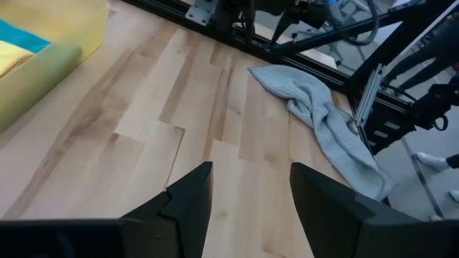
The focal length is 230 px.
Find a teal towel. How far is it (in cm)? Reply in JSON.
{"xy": [15, 36], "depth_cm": 31.9}
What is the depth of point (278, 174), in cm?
35.9
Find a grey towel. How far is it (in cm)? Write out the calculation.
Pixel: (294, 85)
Opposite edges: (276, 65), (388, 191)
Apparent span = sqrt((388 - 276)**2 + (191 - 65)**2) = 169 px
Actual span ~ 33.0 cm
Depth = focal length * actual span / apparent span = 230 * 33.0 / 169 = 44.9 cm
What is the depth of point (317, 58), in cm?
65.7
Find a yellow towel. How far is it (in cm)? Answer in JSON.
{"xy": [15, 56], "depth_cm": 26.2}
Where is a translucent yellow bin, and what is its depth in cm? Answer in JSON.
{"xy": [67, 21], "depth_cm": 39.0}
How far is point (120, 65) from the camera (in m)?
0.376
